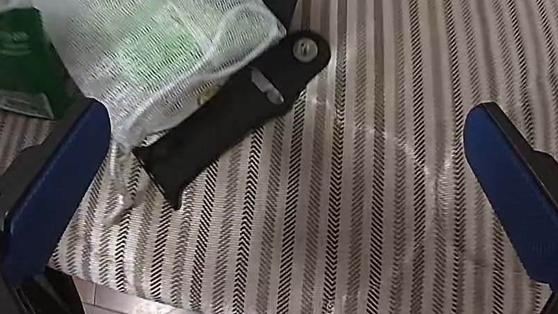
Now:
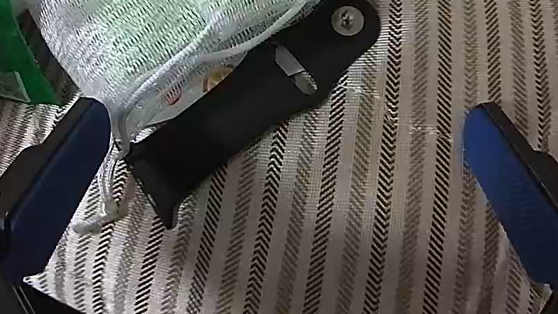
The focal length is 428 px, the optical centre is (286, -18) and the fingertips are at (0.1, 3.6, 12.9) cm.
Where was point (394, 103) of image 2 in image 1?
[341, 110]
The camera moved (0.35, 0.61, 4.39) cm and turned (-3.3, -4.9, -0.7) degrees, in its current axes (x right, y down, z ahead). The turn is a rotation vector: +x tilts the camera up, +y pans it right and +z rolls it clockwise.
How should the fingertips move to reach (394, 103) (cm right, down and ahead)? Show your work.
Same point in image 1: (341, 110)
Lens distortion: too large to triangulate
Depth ≈ 11.8 cm
Right of the camera ≈ 3.1 cm
Down from the camera ≈ 3.5 cm
Offset = (right, down, depth) − fingertips = (3.1, 3.5, 11.8) − (0.1, 3.6, 12.9) = (3.0, -0.1, -1.1) cm
Between the fingers? maybe
